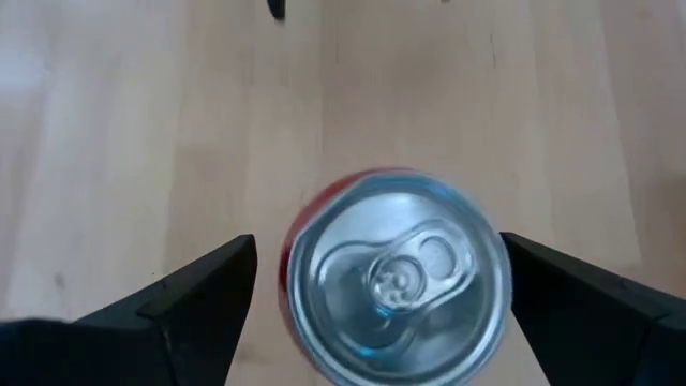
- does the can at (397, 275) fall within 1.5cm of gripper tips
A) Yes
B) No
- B
